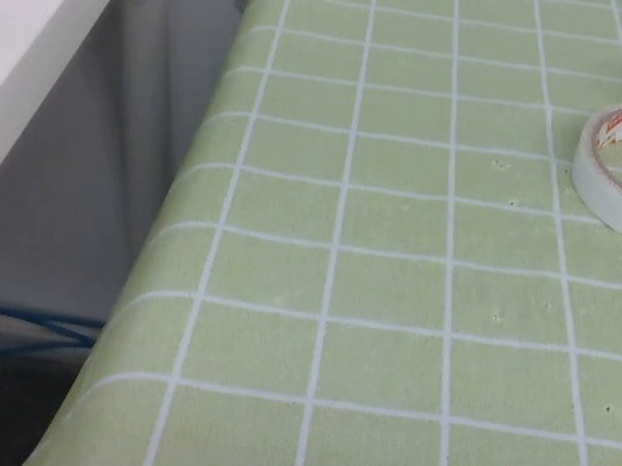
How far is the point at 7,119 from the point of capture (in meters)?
0.444

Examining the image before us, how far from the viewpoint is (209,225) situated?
0.408 meters

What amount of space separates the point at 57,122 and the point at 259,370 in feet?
1.868

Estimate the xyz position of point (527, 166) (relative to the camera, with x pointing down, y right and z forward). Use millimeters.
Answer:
(-32, 103, 456)

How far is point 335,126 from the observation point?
46.7 cm

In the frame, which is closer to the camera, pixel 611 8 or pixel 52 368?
pixel 611 8

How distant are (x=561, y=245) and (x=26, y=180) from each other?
0.627 m

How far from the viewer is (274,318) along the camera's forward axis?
373mm

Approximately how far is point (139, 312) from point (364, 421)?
0.097 m

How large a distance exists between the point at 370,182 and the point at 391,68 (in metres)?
0.097

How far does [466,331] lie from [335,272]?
0.192 ft

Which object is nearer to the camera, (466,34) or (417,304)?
(417,304)

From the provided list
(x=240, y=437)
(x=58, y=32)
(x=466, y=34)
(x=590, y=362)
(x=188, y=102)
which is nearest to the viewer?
(x=240, y=437)

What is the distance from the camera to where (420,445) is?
336mm

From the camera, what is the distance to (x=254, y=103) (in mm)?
475

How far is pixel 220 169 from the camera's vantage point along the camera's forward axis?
436 mm

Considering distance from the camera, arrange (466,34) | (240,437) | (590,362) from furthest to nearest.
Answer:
1. (466,34)
2. (590,362)
3. (240,437)

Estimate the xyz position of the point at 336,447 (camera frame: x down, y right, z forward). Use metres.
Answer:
(0.073, 0.009, 0.333)

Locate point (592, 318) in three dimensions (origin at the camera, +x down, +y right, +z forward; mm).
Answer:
(35, 113, 386)

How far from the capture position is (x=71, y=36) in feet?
1.661

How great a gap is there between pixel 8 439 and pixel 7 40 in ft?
2.439

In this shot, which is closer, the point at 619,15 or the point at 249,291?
the point at 249,291

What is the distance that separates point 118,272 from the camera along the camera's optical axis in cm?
97.9
